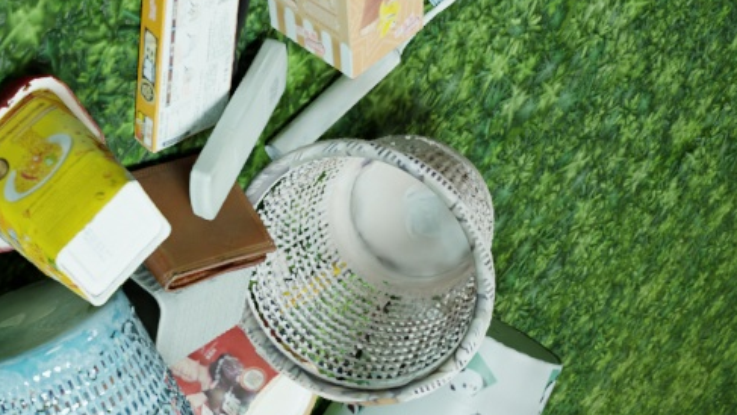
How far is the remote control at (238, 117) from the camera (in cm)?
107.0
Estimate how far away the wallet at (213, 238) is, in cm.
107.9
